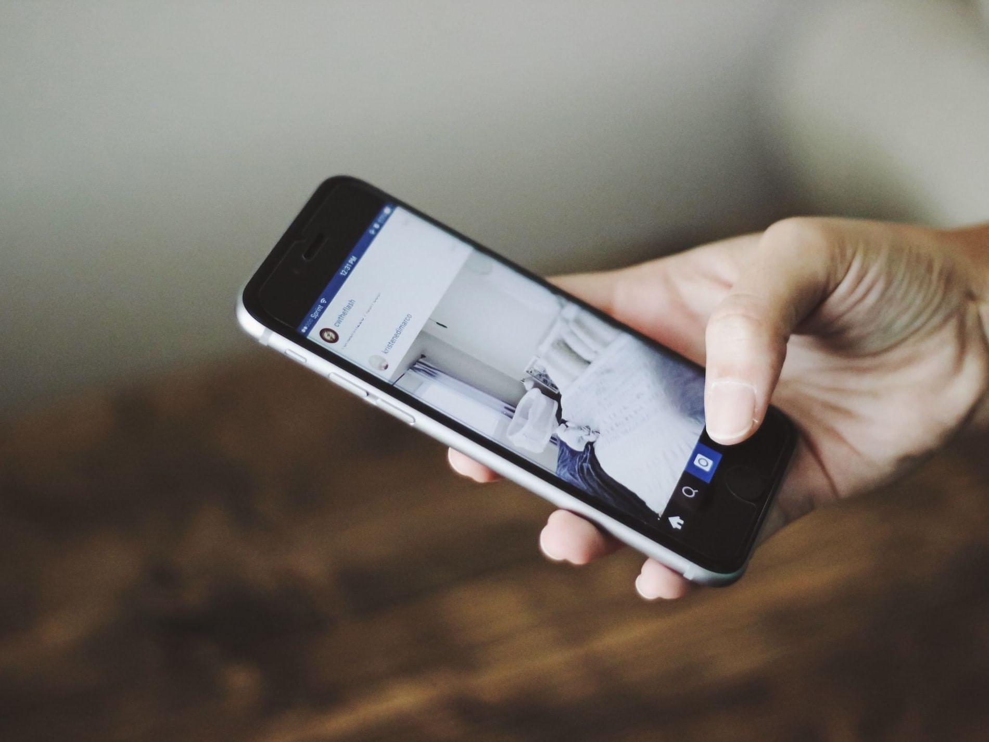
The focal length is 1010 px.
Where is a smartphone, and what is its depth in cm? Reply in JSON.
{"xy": [514, 378], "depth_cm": 22.6}
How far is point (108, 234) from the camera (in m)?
0.28
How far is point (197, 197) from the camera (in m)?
0.28
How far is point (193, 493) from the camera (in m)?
0.28
